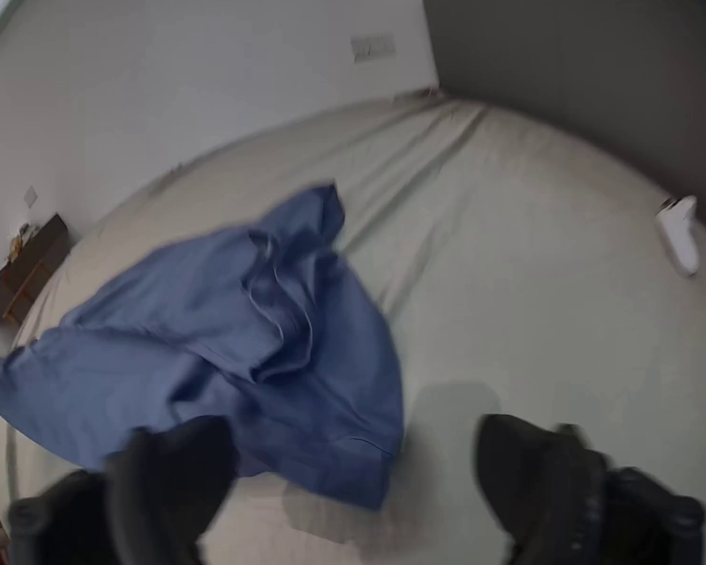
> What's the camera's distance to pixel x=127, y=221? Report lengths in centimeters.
64.1 cm
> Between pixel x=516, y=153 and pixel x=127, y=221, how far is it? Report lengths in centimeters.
99.7 cm
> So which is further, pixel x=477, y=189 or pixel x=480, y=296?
pixel x=477, y=189
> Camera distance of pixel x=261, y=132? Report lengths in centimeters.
78.3 cm
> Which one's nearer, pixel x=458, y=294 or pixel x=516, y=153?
pixel x=458, y=294
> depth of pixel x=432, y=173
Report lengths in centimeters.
29.3 cm
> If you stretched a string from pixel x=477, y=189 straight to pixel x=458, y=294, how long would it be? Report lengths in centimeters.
14.4 cm
